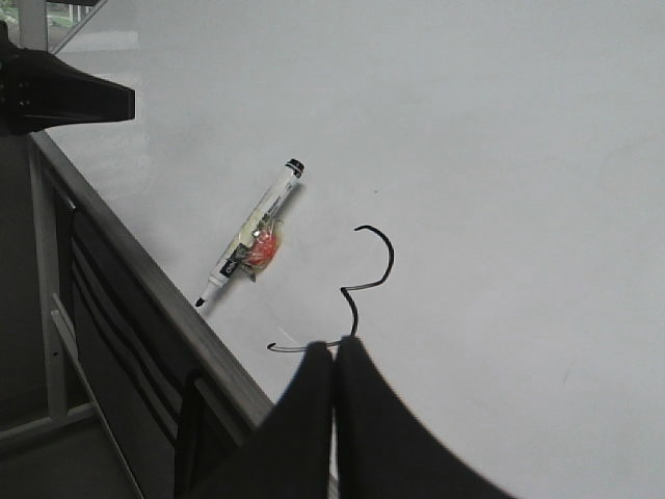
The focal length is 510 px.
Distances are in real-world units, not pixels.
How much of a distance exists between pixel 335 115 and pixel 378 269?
164 millimetres

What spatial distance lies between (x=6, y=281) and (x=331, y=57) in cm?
77.6

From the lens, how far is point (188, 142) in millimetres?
537

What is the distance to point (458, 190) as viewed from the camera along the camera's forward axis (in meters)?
0.357

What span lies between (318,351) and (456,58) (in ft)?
1.202

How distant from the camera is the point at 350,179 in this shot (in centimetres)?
40.8

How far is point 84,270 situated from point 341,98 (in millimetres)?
419

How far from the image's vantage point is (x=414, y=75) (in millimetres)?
428

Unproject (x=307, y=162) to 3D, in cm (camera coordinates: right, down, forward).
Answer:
(-2.6, -6.6, 44.0)

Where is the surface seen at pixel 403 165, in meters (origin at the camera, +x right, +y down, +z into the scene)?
(0.051, -0.056, 0.390)

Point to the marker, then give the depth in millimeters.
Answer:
[247, 233], 399 millimeters

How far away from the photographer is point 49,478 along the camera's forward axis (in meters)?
1.078

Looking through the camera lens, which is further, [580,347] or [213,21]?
[213,21]

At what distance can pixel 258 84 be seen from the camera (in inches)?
20.67

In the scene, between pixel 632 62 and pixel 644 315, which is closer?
pixel 644 315

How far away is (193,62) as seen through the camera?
60.4 centimetres

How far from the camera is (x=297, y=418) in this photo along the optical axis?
7.9 centimetres

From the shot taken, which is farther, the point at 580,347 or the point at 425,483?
the point at 580,347
